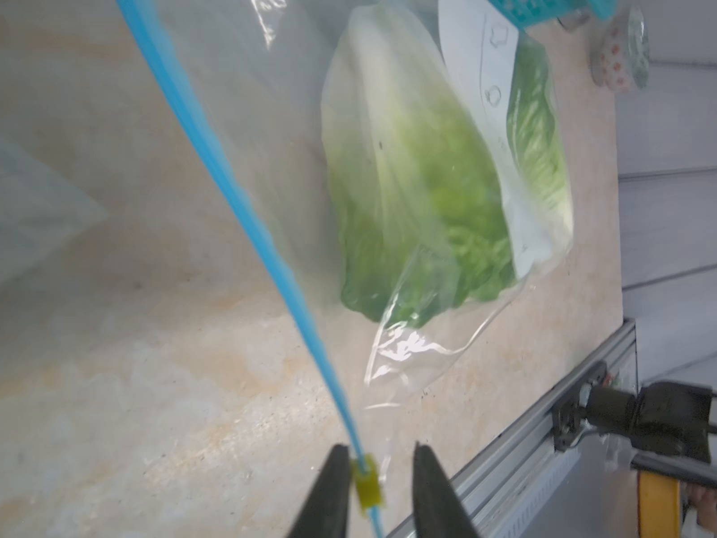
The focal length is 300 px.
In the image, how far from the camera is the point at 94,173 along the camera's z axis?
145 millimetres

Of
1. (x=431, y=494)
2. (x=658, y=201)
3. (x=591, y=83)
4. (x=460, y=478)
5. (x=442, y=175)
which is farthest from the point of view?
(x=658, y=201)

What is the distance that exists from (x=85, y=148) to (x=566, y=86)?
540mm

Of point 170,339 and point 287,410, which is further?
point 287,410

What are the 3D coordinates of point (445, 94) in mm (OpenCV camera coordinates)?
(36, -66, 125)

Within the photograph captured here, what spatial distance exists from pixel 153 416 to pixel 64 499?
0.136 feet

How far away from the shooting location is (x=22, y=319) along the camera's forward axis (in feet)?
0.427

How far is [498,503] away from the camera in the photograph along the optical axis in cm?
33.1

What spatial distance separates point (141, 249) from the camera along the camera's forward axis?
0.506ft

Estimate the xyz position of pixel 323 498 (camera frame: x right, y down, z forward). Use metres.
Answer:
(-0.008, 0.050, 0.068)

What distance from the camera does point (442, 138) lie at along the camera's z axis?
125mm

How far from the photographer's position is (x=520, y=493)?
357mm

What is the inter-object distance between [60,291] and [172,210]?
5.6 cm

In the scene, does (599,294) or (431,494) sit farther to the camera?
(599,294)

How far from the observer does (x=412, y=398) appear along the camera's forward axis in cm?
25.8

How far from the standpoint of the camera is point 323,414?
0.209 meters

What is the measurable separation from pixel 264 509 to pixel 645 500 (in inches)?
34.73

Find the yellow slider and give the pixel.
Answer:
(369, 485)
